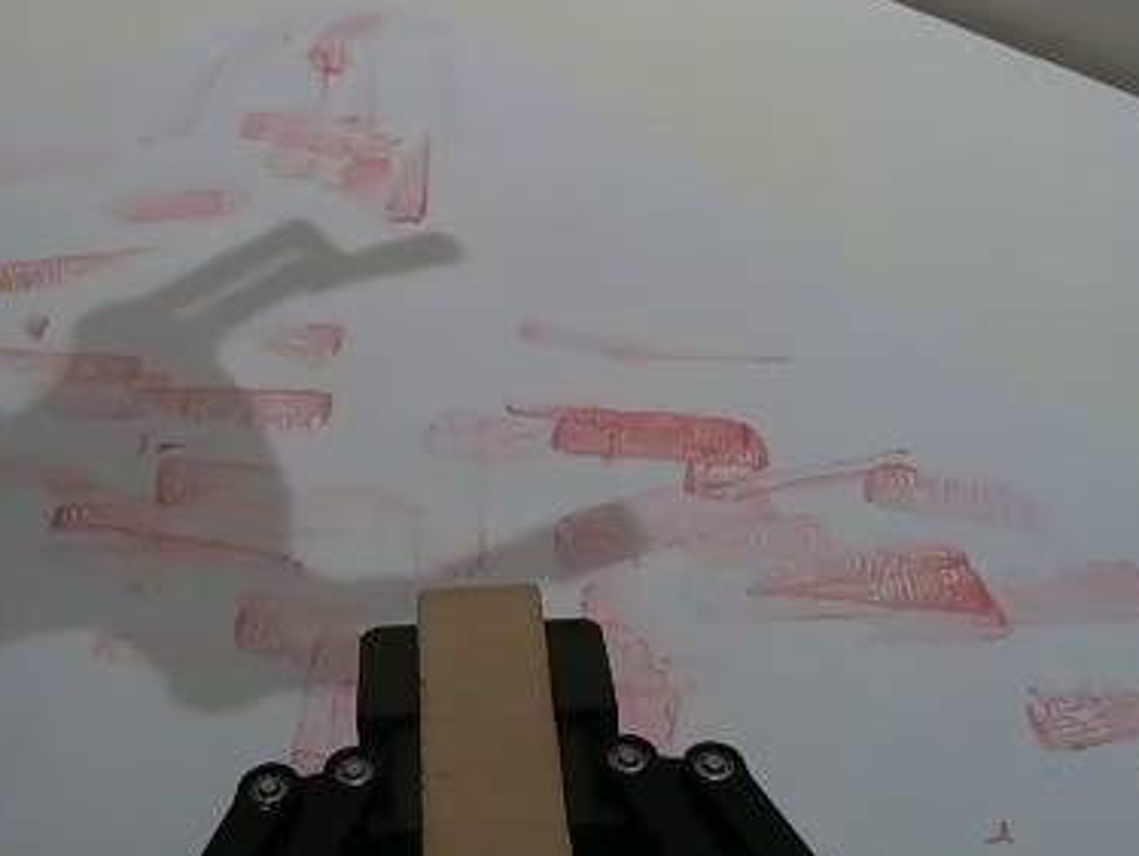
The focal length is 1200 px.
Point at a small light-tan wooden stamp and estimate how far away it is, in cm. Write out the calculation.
Pixel: (497, 851)
Edge pixels: (422, 751), (556, 743)
Span in pixels = sqrt((556 - 422)^2 + (751 - 743)^2) = 134 px
Real span: about 1.6 cm
Distance = focal length * real span / span in pixels = 1200 * 1.6 / 134 = 14.3 cm
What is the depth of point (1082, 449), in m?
0.24
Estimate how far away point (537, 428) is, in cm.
23.7
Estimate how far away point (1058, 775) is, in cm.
18.9
